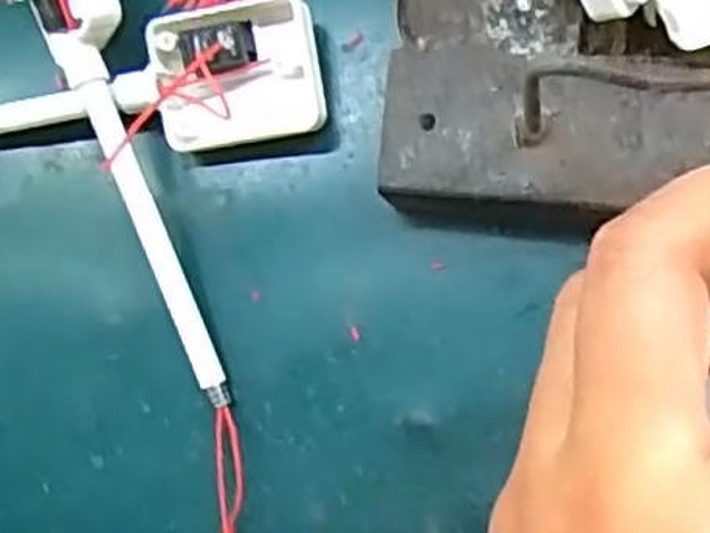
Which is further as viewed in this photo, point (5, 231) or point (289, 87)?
point (5, 231)

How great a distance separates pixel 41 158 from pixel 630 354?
223 mm

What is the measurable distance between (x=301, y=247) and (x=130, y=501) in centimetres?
9.4

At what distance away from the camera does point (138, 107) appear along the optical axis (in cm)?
30.2

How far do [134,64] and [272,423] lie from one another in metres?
0.112

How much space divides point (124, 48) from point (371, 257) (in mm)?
93

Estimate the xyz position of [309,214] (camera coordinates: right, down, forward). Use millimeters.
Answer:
(-13, -15, 302)

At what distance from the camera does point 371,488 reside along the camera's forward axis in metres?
0.287

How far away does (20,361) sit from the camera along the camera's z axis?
0.320 m

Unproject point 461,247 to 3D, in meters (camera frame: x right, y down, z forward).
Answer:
(0.031, -0.005, 0.289)

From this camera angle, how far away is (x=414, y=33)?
29.0cm

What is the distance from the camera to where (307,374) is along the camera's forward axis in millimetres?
296

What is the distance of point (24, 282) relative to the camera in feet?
1.052

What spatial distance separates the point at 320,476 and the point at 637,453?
15.0 cm

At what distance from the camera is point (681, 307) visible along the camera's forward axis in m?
0.159

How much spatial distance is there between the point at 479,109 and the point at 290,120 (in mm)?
55

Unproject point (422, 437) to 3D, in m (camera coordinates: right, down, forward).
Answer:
(0.020, 0.050, 0.285)

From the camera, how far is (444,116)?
0.273m

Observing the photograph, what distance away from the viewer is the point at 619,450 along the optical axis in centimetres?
15.7
